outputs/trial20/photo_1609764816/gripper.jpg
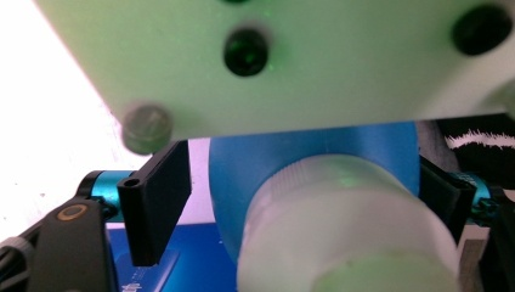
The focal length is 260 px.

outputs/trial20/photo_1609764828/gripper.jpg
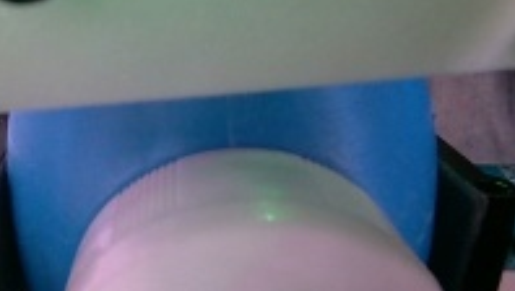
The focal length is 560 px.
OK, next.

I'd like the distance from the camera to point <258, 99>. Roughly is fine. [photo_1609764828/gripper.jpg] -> about 0.07 m
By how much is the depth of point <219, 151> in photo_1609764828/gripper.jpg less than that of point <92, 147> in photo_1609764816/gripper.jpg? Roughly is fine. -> 0.22 m
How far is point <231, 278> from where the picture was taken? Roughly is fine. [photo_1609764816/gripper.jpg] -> about 0.24 m
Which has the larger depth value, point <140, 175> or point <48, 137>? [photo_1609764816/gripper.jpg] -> point <48, 137>
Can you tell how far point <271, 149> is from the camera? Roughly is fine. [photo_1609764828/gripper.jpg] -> about 0.08 m
